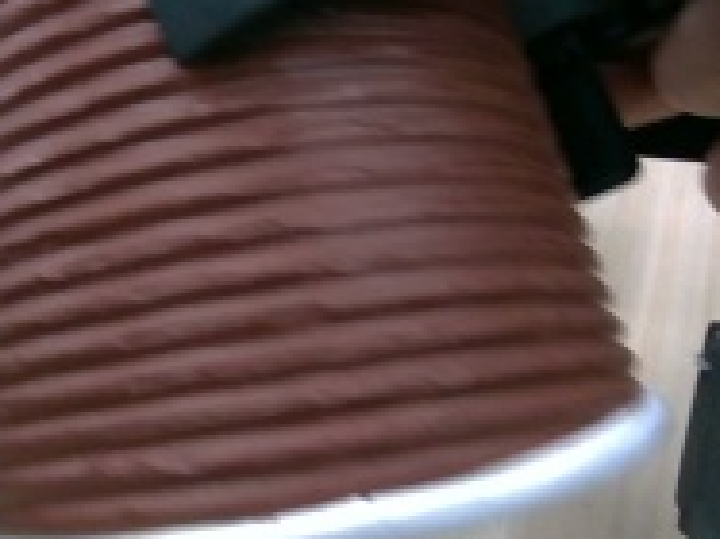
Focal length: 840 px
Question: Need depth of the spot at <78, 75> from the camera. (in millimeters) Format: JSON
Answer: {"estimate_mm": 68}

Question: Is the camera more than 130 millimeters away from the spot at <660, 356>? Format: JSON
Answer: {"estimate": true}

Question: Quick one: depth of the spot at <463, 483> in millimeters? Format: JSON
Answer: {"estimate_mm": 64}

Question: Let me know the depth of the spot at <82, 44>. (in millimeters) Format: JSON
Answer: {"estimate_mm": 68}

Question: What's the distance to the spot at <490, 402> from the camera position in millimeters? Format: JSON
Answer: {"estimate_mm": 67}

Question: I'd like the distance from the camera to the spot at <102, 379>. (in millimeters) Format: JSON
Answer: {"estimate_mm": 65}

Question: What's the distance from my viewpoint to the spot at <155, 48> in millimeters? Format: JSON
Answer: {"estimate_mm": 67}

